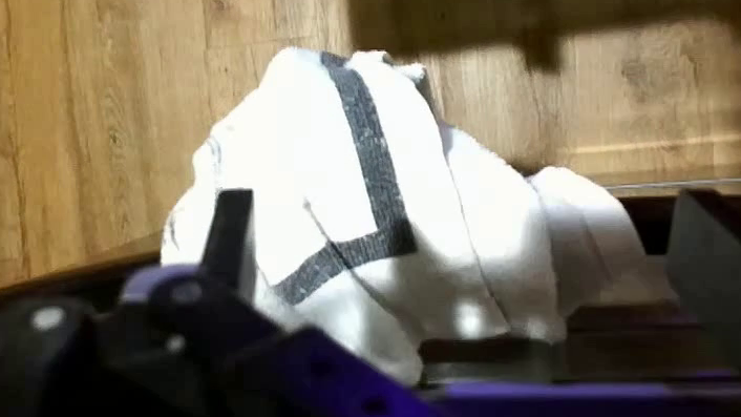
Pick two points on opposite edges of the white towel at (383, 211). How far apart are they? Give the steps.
True size ≈ 15.7 cm
Edge pixels: (216, 125), (572, 309)
Size in pixels = √((572 - 216)² + (309 - 125)²) = 401 px
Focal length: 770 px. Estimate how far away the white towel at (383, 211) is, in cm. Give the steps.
Distance = focal length × true size / size in pixels = 770 × 15.7 / 401 = 30.1 cm
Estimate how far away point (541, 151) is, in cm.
111.4
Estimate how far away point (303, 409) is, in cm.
8.5
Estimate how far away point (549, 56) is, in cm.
110.8
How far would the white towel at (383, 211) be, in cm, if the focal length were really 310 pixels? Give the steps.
Distance = focal length × true size / size in pixels = 310 × 15.7 / 401 = 12.1 cm
